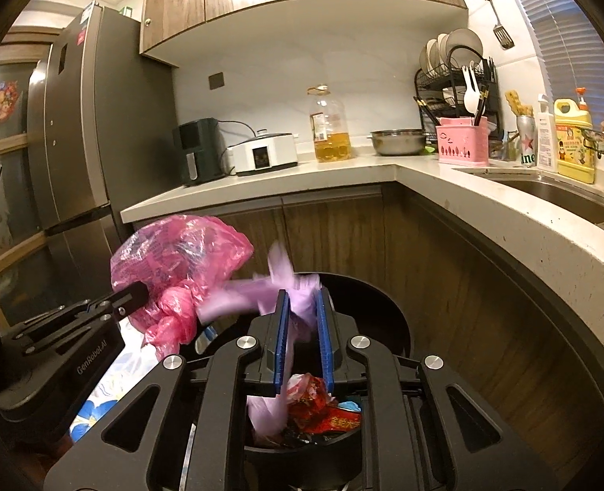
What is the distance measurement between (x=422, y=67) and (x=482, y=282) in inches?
39.68

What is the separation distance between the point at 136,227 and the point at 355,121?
108.8cm

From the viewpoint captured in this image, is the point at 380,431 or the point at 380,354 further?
the point at 380,354

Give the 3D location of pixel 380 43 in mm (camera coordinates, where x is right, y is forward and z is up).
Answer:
(407, 860, 1037)

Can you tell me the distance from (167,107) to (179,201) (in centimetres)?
73.2

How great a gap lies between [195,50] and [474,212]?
1.360 metres

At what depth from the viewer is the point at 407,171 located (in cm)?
48.9

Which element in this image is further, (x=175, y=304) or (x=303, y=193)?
(x=303, y=193)

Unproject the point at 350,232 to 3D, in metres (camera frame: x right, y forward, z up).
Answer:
(0.144, 0.703, 0.039)

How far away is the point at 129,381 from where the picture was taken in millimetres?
224

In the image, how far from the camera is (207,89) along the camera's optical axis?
102.2cm

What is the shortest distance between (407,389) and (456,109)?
3.166ft

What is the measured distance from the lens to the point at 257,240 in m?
0.737

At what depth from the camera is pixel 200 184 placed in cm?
96.4

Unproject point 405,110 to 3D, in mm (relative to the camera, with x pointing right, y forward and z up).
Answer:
(527, 996, 676)

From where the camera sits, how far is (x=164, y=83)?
2.986 feet

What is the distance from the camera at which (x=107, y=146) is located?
62.2 centimetres

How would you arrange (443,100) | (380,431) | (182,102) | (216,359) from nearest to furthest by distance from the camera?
(380,431), (216,359), (443,100), (182,102)

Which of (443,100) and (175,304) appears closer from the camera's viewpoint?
(175,304)

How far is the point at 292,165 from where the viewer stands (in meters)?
0.922

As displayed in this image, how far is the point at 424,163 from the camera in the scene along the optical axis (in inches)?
22.07

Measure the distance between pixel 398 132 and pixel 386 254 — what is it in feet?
1.682

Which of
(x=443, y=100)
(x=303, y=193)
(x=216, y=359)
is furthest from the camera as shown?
(x=443, y=100)
